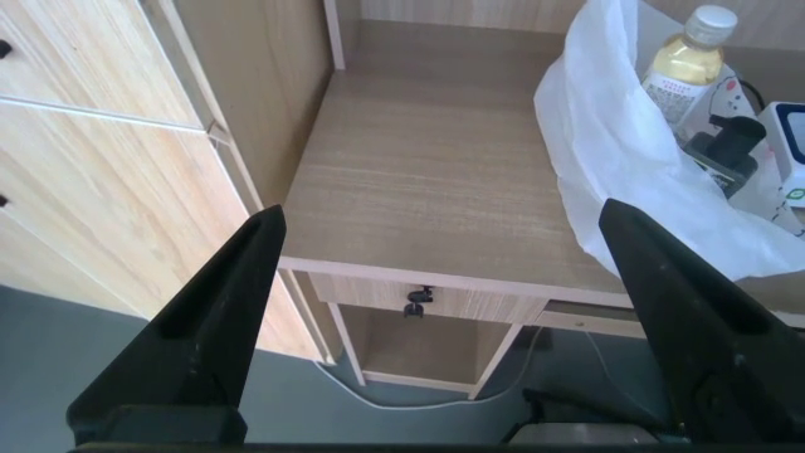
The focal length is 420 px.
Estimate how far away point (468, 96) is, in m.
0.59
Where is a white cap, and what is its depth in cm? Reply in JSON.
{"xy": [711, 24], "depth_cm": 38.6}
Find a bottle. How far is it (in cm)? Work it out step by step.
Pixel: (681, 76)
Edges: (665, 42), (714, 80)
Span in pixels = √((714 − 665)² + (80 − 42)²) = 62 px
True span ≈ 6.0 cm
Distance from the camera = focal length × true span / span in pixels = 420 × 6.0 / 62 = 40.6 cm
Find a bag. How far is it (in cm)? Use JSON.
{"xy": [619, 159], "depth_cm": 40.7}
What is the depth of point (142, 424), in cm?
6.5
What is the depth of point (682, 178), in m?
0.39
